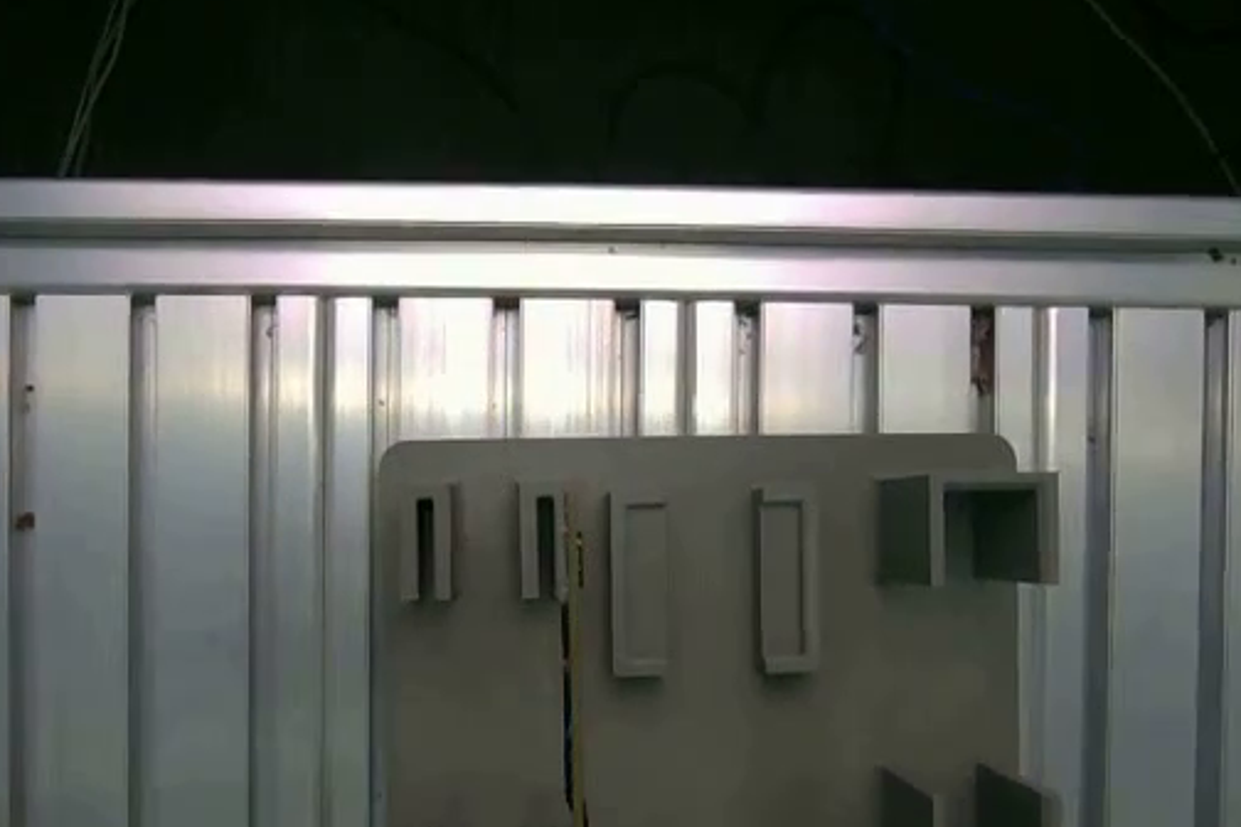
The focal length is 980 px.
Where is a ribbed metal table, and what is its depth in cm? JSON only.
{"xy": [102, 660], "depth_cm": 32.2}
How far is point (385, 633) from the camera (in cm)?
31.6
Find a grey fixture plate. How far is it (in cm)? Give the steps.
Pixel: (715, 734)
Opposite edges: (377, 726), (1015, 726)
Size in the image = 1015 - 377 = 638 px
True size ≈ 20.9 cm
Depth = focal length · true size / size in the image = 980 · 20.9 / 638 = 32.1 cm
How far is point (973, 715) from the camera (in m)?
0.318
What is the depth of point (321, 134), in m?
1.154
